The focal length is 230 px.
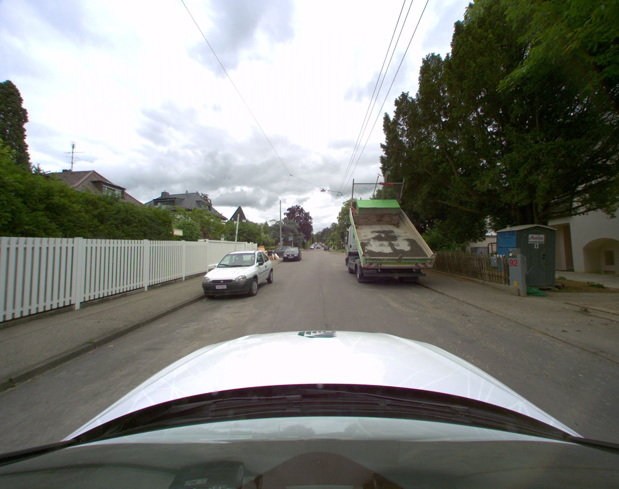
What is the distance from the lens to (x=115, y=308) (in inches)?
223

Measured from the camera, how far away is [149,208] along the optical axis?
29.6 ft

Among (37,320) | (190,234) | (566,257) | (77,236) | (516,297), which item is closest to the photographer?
(37,320)

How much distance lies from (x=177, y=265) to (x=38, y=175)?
4940 millimetres

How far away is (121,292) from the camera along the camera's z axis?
22.0ft

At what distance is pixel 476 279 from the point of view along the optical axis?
8.58 metres

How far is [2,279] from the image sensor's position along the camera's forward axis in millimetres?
4243

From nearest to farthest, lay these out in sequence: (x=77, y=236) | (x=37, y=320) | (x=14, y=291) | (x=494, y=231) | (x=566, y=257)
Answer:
(x=14, y=291) < (x=37, y=320) < (x=77, y=236) < (x=494, y=231) < (x=566, y=257)

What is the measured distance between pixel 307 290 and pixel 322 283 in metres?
1.66

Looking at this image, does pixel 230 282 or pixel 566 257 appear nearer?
pixel 230 282

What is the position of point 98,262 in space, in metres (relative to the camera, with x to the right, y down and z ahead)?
(-5.59, 0.50, 6.02)

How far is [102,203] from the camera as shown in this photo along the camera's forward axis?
6.81m

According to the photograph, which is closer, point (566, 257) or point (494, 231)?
point (494, 231)

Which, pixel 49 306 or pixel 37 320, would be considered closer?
pixel 37 320

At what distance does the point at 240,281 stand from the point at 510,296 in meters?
7.79

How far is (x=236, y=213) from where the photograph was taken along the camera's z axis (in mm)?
10956

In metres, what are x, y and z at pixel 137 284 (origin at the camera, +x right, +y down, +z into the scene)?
(-5.55, 1.27, 7.28)

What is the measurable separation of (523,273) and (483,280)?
117cm

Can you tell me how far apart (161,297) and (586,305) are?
1109cm

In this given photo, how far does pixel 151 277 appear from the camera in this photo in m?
7.92

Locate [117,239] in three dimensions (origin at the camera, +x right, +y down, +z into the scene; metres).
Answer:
(-6.09, -0.12, 7.19)

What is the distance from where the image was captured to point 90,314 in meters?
5.18

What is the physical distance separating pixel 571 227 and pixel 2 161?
859 inches
